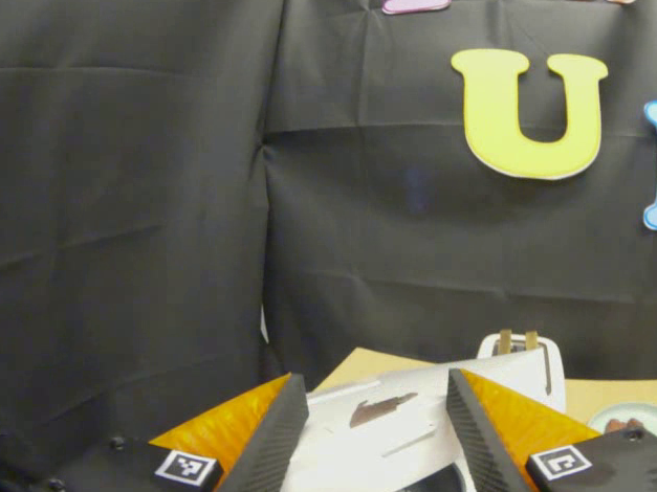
From the surface at (258, 185) to the surface at (308, 62) it is 0.446 m.
Depth-wise, the surface at (564, 62) exceeds the surface at (279, 434) by 0.367 m.
The distance between the lens and the surface at (606, 152) is 0.477 m.
The surface at (308, 62) has a depth from the camera of 0.844 m.
The surface at (106, 356) appears at a camera distance of 0.634 m.
The surface at (279, 37) appears at a camera distance of 0.896 m.
In camera coordinates, the surface at (258, 185) has a depth of 0.967 m.
